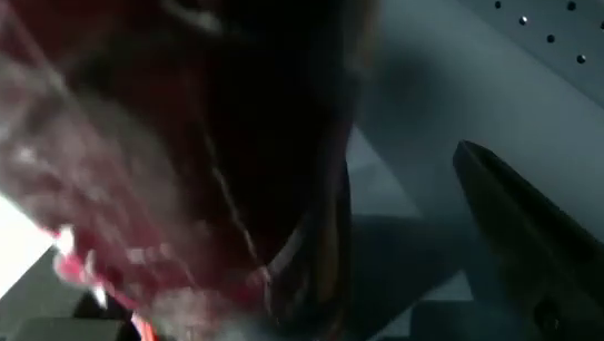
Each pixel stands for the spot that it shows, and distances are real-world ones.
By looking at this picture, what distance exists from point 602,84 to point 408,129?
0.105 meters

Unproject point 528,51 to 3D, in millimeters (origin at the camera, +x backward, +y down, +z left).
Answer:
(-234, -76, -145)

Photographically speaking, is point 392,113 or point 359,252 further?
point 392,113

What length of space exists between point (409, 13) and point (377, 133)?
0.393ft

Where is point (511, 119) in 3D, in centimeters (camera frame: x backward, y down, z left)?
(-22.2, -3.1, -12.6)

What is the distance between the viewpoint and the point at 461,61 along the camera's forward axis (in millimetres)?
251

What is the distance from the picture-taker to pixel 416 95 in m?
0.236

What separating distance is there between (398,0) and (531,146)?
0.155m

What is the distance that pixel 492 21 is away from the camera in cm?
25.0

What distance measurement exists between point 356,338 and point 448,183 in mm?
95

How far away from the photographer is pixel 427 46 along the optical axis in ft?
0.854

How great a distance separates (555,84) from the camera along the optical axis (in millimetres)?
232

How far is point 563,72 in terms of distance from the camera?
0.220m

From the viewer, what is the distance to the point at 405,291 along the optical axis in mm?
173

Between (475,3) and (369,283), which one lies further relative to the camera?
(475,3)

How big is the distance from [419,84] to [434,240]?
0.108 metres

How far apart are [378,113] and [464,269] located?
10.2 centimetres

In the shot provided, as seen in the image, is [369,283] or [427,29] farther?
[427,29]

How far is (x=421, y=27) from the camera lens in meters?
0.272

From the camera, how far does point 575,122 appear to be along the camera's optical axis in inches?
8.59

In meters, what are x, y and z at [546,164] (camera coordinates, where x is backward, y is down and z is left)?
(-0.207, -0.003, -0.137)
